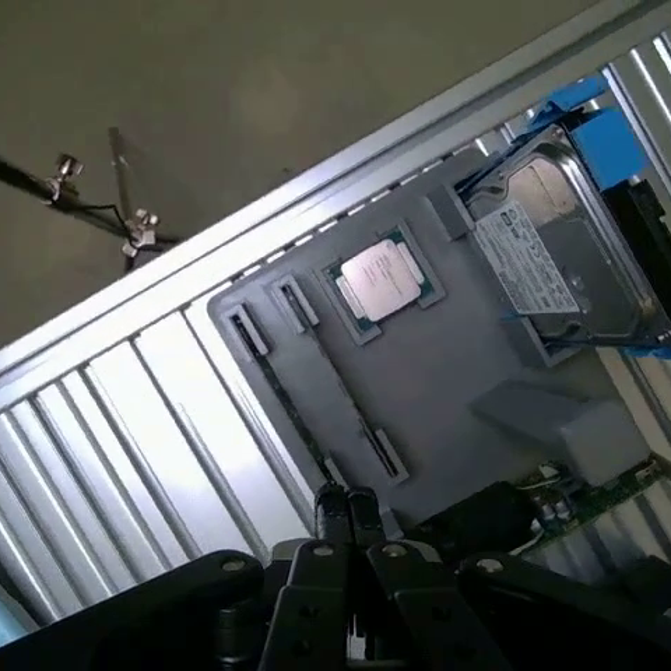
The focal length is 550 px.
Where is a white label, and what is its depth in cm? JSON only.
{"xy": [523, 264], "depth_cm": 28.9}
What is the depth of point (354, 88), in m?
1.208
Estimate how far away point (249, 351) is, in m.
0.328
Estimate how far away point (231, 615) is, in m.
0.096
